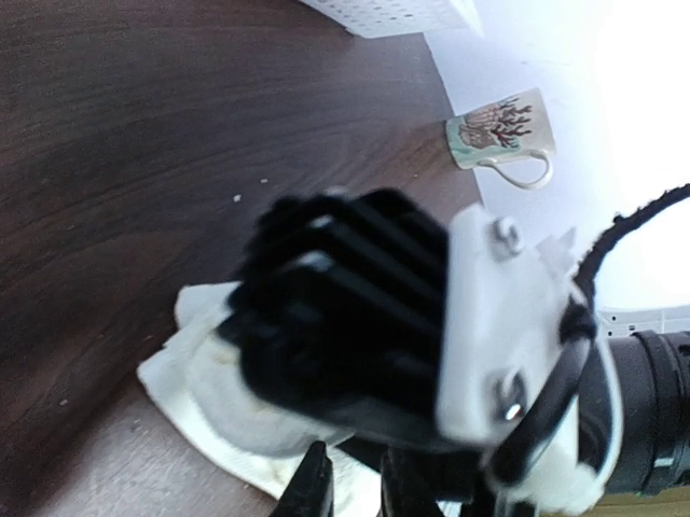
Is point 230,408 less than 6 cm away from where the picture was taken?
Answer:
no
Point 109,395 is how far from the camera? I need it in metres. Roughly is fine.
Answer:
0.10 m
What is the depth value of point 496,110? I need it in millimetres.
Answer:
407 mm
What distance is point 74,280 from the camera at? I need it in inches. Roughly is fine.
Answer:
4 in
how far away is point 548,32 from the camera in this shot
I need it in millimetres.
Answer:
439 mm
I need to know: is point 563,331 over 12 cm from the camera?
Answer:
no
